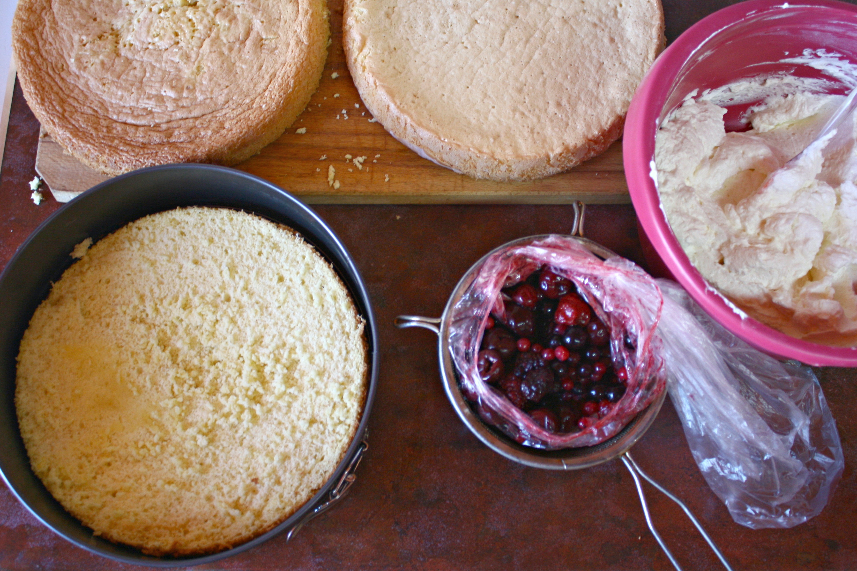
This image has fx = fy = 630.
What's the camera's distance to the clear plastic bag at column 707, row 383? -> 17.8 inches.
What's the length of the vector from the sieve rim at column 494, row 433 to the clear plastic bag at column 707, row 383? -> Somewhere around 6.1 inches.
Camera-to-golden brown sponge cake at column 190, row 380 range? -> 17.4 inches, roughly.
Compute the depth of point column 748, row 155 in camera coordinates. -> About 17.9 inches.
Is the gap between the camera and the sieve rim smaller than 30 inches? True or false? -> true
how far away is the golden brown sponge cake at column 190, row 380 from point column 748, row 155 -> Looks like 16.8 inches.
